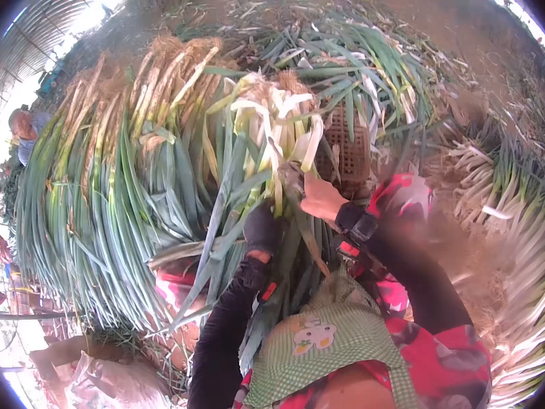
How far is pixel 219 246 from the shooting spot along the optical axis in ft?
1.599

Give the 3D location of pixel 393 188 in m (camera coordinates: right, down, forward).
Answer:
(0.260, -0.033, 0.395)

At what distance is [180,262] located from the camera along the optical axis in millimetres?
507

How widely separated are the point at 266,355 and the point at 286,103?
0.630 metres

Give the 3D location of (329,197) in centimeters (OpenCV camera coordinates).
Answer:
(11.1, -1.4, 39.4)

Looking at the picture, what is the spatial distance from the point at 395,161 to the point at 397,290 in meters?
0.700

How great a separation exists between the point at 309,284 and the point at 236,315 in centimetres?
20.2

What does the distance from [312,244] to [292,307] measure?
15.4 centimetres

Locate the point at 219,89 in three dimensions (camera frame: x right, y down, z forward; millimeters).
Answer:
(-201, -435, 694)

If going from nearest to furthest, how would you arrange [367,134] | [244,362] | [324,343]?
[324,343], [244,362], [367,134]

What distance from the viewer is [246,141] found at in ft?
1.905

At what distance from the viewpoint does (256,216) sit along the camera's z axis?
428 millimetres

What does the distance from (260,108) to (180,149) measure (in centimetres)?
26.9

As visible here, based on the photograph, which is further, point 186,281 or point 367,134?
point 367,134

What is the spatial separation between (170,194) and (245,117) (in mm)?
315

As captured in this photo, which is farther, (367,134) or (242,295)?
(367,134)

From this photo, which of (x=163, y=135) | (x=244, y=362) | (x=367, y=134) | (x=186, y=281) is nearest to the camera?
(x=244, y=362)

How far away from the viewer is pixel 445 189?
647mm

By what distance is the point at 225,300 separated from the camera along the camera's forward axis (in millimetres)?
340

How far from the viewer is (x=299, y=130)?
0.613 metres

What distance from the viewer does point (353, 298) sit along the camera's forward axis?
39.9 centimetres

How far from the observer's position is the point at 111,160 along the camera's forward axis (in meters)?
0.501
